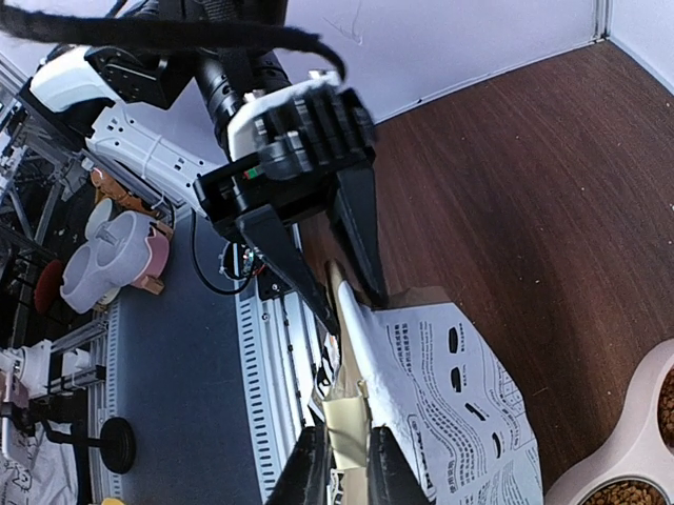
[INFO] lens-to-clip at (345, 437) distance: 9.6 cm
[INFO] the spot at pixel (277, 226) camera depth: 17.6 cm
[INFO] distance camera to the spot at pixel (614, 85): 44.5 cm
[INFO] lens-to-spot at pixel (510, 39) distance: 54.1 cm
